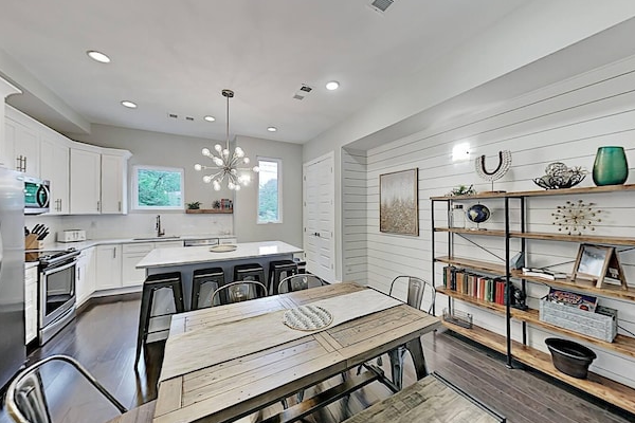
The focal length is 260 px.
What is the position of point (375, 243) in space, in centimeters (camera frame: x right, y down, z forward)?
(102, 57, 456)

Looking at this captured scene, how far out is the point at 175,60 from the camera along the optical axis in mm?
2748

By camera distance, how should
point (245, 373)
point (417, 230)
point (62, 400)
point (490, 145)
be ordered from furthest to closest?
point (417, 230), point (490, 145), point (62, 400), point (245, 373)

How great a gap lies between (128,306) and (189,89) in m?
3.38

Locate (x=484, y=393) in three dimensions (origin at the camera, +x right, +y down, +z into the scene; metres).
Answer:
(1.35, 1.48, 2.08)

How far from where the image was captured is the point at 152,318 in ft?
9.47

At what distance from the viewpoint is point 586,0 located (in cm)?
171

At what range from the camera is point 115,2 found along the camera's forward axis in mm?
2011

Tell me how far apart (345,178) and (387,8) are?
273 cm

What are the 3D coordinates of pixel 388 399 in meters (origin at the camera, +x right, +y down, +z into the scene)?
(0.37, 0.98, 1.34)

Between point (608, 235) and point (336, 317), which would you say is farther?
point (608, 235)

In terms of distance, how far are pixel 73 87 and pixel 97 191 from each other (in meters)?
1.80

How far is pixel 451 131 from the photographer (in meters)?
3.22

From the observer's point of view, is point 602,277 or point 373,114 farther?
point 373,114

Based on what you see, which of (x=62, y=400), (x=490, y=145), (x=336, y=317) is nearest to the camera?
(x=336, y=317)

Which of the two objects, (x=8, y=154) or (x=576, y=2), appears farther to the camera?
(x=8, y=154)

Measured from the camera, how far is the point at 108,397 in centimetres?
124

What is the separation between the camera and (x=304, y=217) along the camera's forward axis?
19.6ft

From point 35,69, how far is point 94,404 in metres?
3.56

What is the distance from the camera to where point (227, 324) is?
1.65m

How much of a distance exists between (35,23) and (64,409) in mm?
3158

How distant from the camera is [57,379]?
2289mm

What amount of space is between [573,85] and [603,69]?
0.19m
